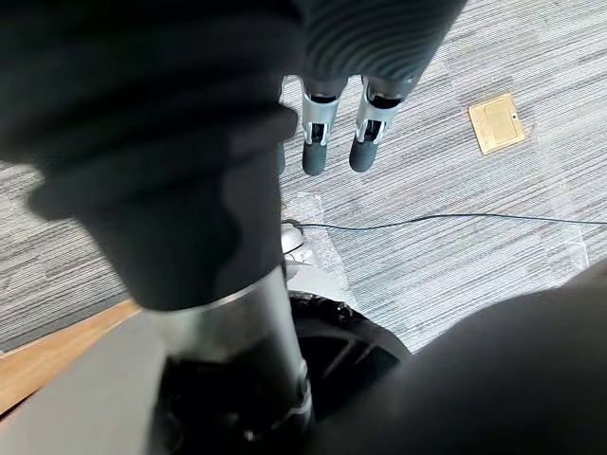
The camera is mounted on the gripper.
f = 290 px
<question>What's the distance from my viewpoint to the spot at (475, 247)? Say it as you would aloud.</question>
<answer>Seventy-one centimetres.</answer>
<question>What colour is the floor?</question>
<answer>Grey, with streaky lines</answer>
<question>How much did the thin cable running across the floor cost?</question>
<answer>Can't tell from the photo</answer>
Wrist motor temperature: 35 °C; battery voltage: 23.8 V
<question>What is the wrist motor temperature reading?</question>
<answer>35 °C</answer>
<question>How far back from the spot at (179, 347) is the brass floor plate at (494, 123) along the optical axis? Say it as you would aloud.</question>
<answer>Sixty-one centimetres.</answer>
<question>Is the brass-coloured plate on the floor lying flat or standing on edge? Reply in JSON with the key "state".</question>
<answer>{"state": "lying flat"}</answer>
